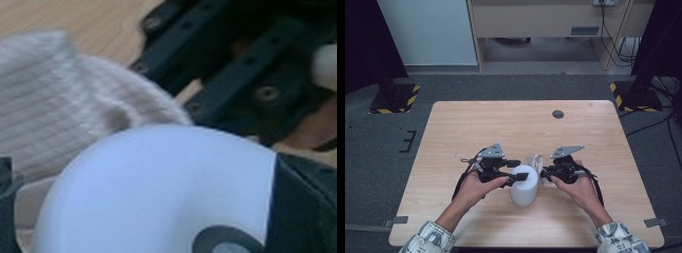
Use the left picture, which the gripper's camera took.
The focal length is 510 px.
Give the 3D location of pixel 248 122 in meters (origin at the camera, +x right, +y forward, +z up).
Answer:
(0.025, 0.167, 0.001)

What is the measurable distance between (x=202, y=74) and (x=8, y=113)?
8.4 cm

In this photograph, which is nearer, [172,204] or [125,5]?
[172,204]

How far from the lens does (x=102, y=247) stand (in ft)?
0.274

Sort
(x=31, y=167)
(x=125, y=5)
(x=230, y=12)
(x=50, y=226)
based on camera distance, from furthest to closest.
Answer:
(x=125, y=5) > (x=230, y=12) > (x=31, y=167) > (x=50, y=226)

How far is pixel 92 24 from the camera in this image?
38.7cm

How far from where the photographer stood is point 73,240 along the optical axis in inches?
3.24

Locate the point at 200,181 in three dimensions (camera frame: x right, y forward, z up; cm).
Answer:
(0.6, 10.1, -1.1)

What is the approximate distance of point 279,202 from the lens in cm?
9.5

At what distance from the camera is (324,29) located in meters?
0.169

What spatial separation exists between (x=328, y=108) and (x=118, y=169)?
0.437ft

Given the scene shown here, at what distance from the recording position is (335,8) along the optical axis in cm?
17.2

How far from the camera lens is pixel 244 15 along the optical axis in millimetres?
193

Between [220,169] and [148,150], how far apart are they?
0.054 ft

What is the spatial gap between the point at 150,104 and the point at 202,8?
5.9cm

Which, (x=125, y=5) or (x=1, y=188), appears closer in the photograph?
(x=1, y=188)

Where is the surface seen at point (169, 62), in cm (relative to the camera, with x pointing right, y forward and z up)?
(0.0, 18.4, 2.3)

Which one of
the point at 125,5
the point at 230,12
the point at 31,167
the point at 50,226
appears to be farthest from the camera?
the point at 125,5

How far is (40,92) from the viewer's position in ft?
0.440

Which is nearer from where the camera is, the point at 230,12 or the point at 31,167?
the point at 31,167

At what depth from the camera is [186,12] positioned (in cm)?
19.8
